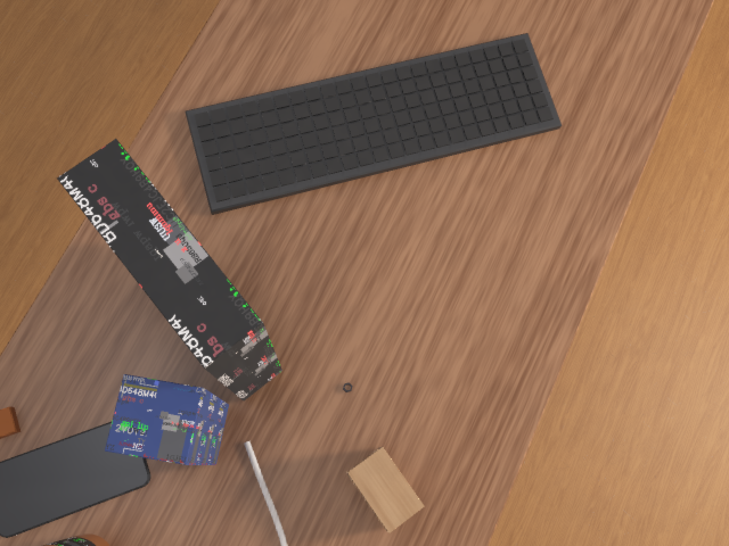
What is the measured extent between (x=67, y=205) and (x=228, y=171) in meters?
0.83

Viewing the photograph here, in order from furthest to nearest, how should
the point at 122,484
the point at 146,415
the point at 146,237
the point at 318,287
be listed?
the point at 318,287, the point at 122,484, the point at 146,415, the point at 146,237

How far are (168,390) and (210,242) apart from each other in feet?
0.88

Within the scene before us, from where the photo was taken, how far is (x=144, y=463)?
2.707 ft

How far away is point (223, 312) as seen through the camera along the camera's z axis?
0.57 m

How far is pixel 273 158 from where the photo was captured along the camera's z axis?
2.977ft

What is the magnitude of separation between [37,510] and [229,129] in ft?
1.52

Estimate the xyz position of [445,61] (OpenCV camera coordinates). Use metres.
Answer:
(0.100, -0.259, 0.948)

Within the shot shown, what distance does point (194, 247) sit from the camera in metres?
0.58

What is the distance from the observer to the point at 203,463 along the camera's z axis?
743mm

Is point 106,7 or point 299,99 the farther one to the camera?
point 106,7

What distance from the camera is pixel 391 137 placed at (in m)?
0.92

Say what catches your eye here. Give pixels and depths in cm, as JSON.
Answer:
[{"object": "keyboard", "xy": [369, 122], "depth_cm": 92.4}, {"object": "block", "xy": [385, 489], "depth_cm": 77.9}, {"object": "box", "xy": [173, 270], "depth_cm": 57.8}]

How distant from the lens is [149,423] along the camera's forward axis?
2.156 feet

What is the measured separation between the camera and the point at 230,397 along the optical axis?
854 millimetres

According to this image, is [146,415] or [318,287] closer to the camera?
[146,415]

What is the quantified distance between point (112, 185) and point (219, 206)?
0.30 meters

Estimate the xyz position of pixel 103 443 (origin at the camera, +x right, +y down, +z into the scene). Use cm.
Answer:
(-27.6, 18.0, 82.8)
